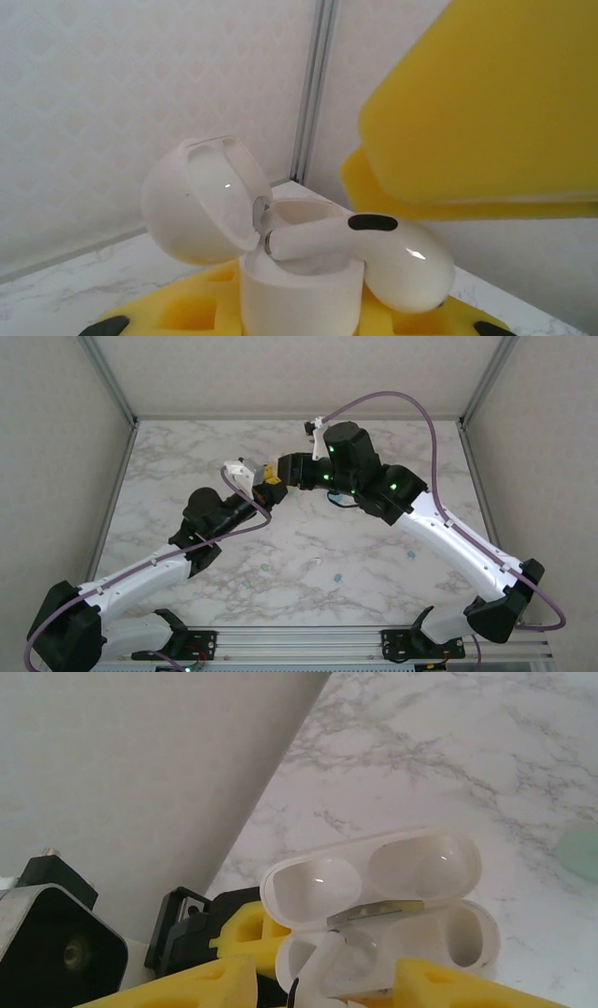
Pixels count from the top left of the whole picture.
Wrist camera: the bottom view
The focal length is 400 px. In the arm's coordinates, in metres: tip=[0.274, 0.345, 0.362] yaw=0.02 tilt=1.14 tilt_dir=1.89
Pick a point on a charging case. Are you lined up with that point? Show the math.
Charging case: pixel (465, 935)
Where the gripper would land if it went straight down: (348, 983)
Gap right in the image ~ 0.027 m
Gap up in the image ~ 0.010 m
Image right, in the arm's axes = (cos(yaw), sin(yaw)) = (cos(0.02), sin(0.02)) = (1.000, 0.020)
Image up, in the arm's axes = (-sin(yaw), cos(yaw)) = (-0.020, 1.000)
Move = gap right * image right + gap up * image up = 0.027 * (1.000, 0.020) + 0.010 * (-0.020, 1.000) = (0.027, 0.011) m
Goal = tip + move = (0.274, 0.345) + (0.027, 0.011) = (0.301, 0.356) m
Length of the move = sqrt(0.027**2 + 0.011**2) = 0.029 m
Lined up (within 0.02 m)? 0.029 >= 0.02, so no
